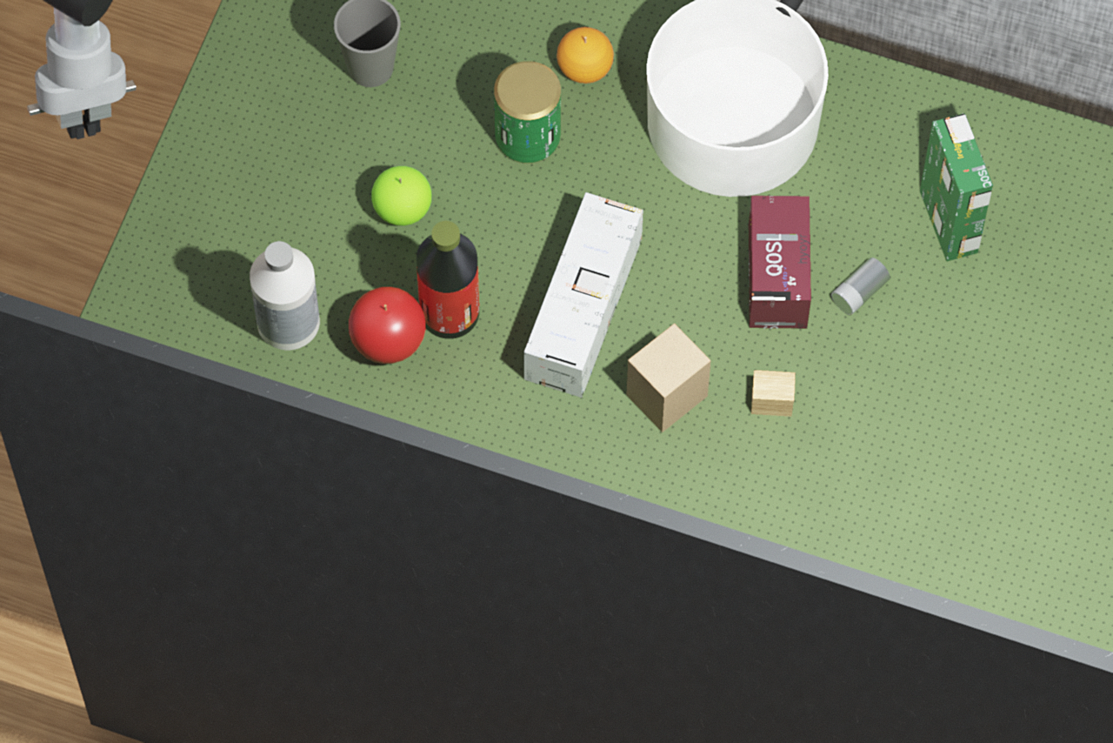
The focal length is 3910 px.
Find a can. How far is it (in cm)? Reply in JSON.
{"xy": [527, 111], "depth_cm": 431.8}
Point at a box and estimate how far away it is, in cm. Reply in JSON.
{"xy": [779, 262], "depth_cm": 428.2}
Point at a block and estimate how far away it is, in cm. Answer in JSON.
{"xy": [773, 393], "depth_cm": 424.9}
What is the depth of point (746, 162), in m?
4.320
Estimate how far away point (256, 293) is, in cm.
421.9
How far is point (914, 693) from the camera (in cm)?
396.9
